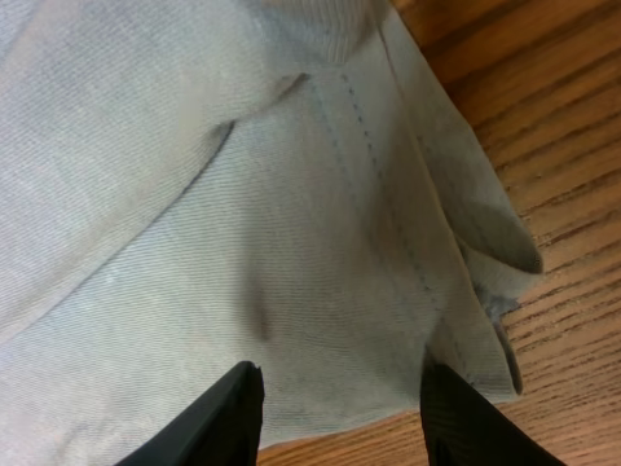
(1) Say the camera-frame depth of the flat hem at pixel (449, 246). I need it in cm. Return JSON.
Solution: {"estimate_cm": 9.1}
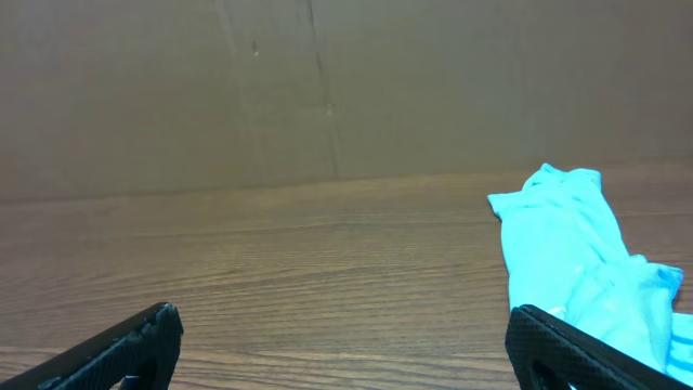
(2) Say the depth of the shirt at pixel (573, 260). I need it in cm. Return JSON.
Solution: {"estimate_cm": 36.3}
